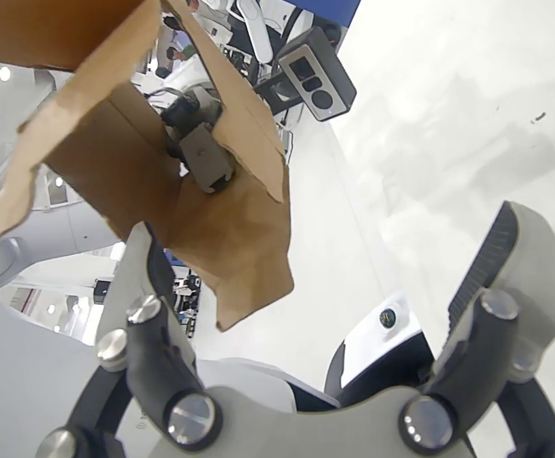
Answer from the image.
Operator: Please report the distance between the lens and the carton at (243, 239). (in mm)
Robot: About 155 mm from the camera.
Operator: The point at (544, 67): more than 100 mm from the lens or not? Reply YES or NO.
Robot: YES
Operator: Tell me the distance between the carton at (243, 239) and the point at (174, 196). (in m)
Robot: I'd say 0.077 m.
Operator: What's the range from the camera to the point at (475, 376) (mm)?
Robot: I'd say 60 mm.
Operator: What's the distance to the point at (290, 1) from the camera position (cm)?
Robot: 119.3 cm or so.
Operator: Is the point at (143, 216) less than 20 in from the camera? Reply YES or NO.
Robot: YES
